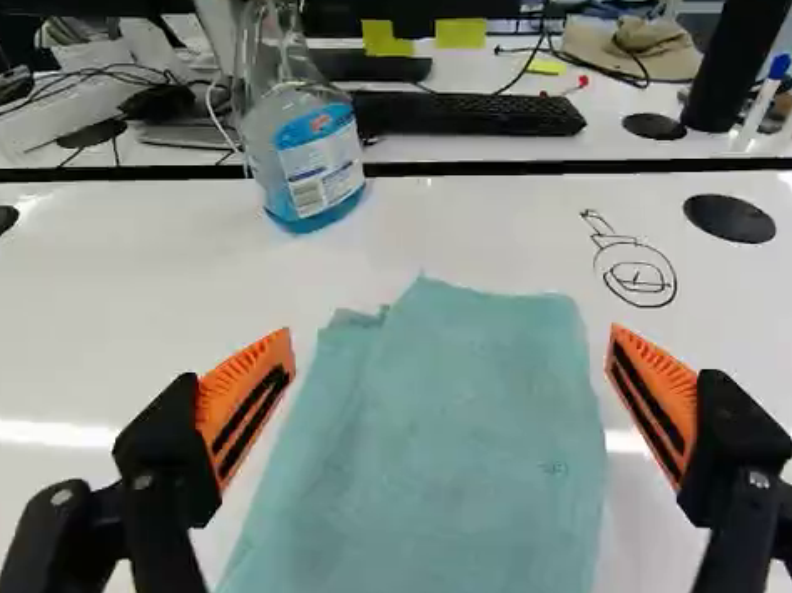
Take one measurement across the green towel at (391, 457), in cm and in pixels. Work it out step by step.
True span ≈ 20.2 cm
Edges: (271, 457), (604, 457)
Apparent span = 604 − 271 = 333 px
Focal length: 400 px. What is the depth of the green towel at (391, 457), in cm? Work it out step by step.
Depth = focal length × true span / apparent span = 400 × 20.2 / 333 = 24.3 cm
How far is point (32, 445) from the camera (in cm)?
23.9
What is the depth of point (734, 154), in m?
0.537
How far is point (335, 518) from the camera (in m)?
0.211
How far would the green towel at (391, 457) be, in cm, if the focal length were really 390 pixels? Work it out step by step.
Depth = focal length × true span / apparent span = 390 × 20.2 / 333 = 23.7 cm
